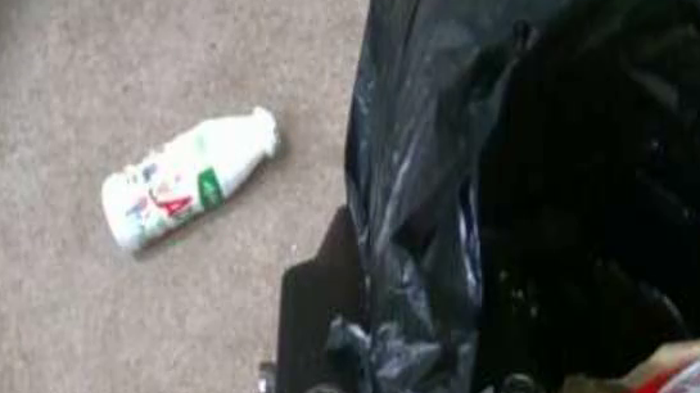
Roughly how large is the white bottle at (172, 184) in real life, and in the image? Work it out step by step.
Physical span ≈ 14.5 cm
Edge pixels: (108, 222), (276, 125)
Apparent span = √((276 − 108)² + (222 − 125)²) = 194 px
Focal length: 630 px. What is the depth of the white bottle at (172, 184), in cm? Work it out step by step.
Depth = focal length × physical span ÷ apparent span = 630 × 14.5 ÷ 194 = 47.1 cm
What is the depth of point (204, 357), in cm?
47.7
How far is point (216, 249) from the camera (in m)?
0.515
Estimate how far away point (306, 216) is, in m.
0.513
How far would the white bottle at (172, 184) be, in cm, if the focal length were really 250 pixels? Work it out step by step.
Depth = focal length × physical span ÷ apparent span = 250 × 14.5 ÷ 194 = 18.7 cm
